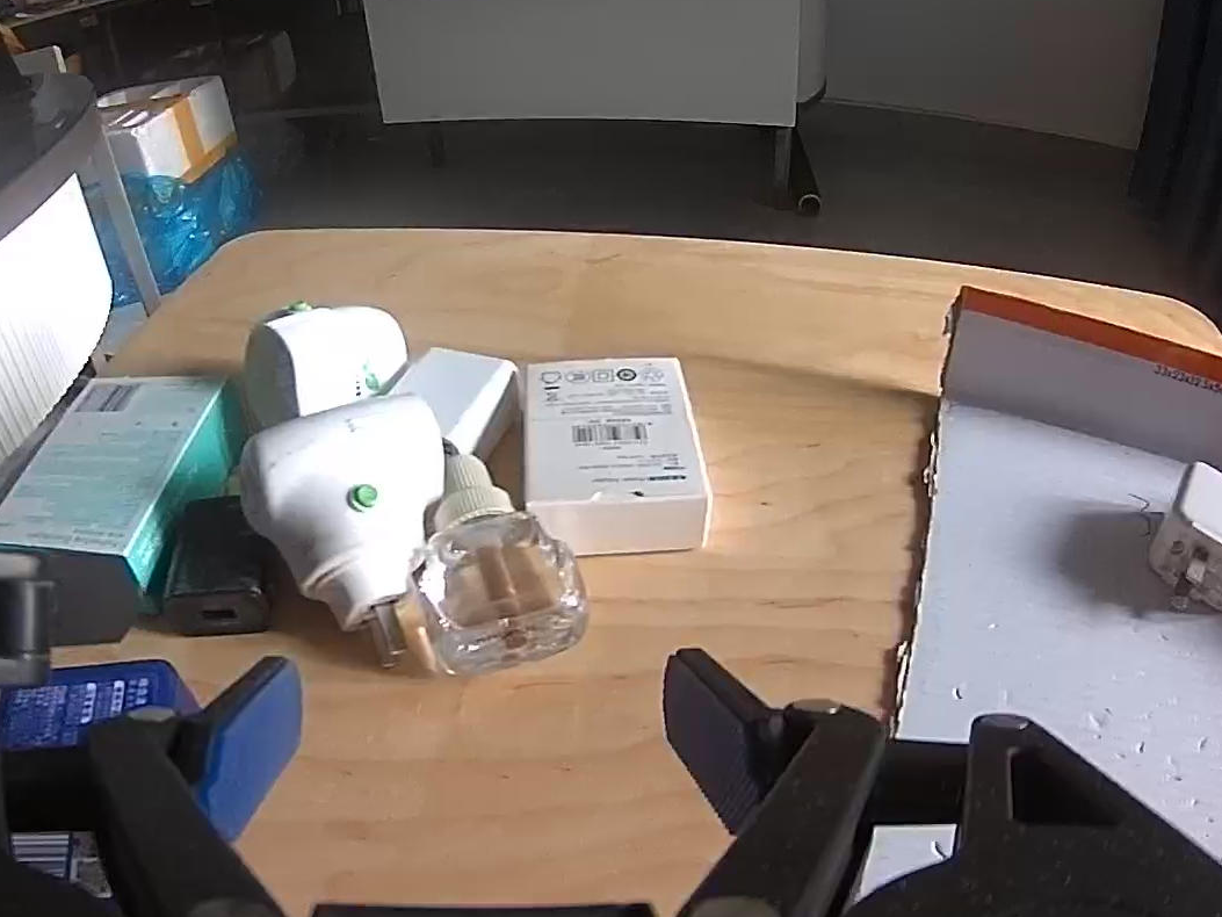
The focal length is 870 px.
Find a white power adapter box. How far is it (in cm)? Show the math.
Pixel: (615, 478)
Opposite edges: (525, 460), (700, 451)
Apparent span = sqrt((700 - 525)^2 + (460 - 451)^2) = 175 px
Actual span ≈ 5.7 cm
Depth = focal length * actual span / apparent span = 870 * 5.7 / 175 = 28.3 cm
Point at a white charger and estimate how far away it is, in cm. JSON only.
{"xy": [1215, 531], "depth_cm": 21.0}
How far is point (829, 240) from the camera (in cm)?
117.3
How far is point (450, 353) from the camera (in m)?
0.33
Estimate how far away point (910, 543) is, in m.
0.27
